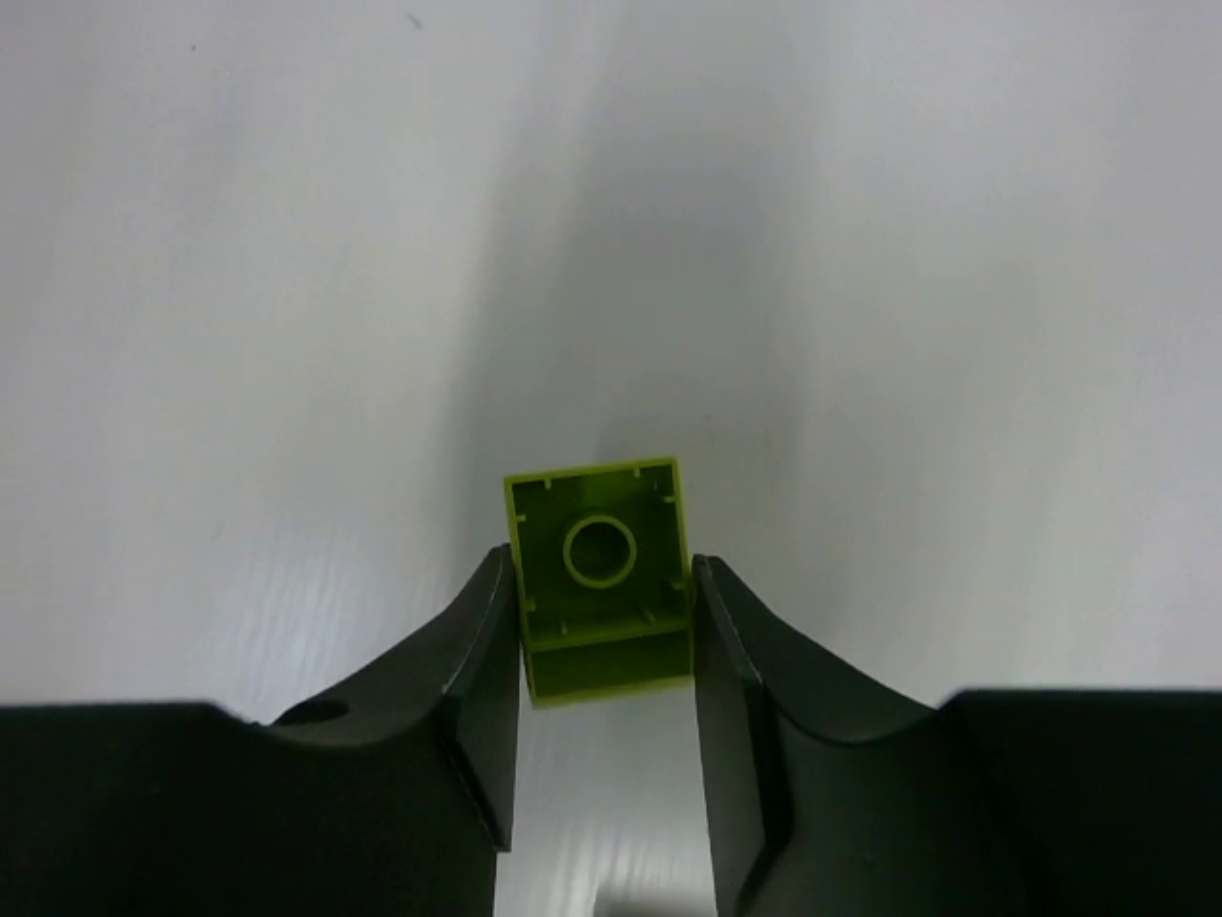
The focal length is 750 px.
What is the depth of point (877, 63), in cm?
18.1
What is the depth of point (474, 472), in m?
0.180
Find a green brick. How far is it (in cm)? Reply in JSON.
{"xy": [596, 533], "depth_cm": 13.8}
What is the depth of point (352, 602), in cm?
18.0
